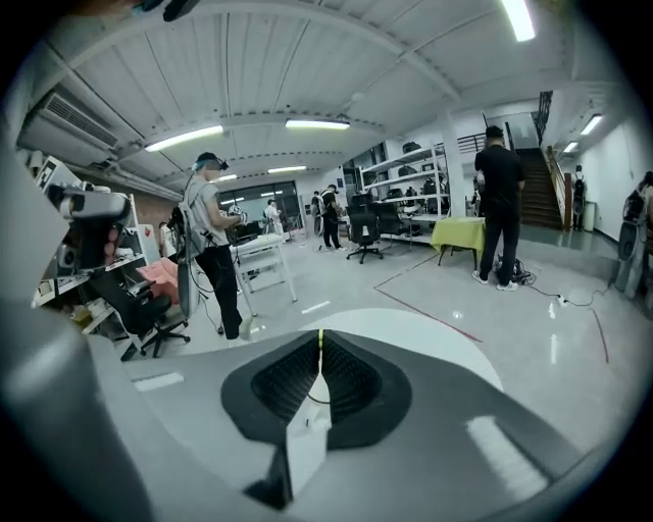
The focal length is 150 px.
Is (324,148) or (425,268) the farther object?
(324,148)

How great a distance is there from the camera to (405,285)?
1615 millimetres

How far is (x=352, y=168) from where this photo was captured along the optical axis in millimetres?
4986

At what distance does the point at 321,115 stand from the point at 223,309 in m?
3.652

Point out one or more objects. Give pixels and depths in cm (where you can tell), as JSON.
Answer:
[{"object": "yellow-covered table", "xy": [456, 233], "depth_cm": 148.0}, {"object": "staircase", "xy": [541, 199]}]

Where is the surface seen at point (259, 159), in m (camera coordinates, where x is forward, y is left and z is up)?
(3.890, 1.877, 2.868)

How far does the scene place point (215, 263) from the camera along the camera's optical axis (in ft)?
3.490

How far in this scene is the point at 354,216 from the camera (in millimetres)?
2397

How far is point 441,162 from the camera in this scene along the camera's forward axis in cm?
193.6

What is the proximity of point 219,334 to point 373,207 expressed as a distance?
278.6 cm

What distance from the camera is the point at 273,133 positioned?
2811mm

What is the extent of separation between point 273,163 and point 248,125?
7.544ft

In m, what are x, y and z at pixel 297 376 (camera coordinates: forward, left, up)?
(0.078, 0.016, -0.072)

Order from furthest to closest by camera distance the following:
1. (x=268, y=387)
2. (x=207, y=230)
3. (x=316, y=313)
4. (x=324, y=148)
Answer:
(x=324, y=148) → (x=316, y=313) → (x=207, y=230) → (x=268, y=387)

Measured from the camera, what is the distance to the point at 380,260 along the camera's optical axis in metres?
2.455

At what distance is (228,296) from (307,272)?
1.502m

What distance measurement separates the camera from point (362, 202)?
2474 millimetres

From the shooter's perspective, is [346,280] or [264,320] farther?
[346,280]
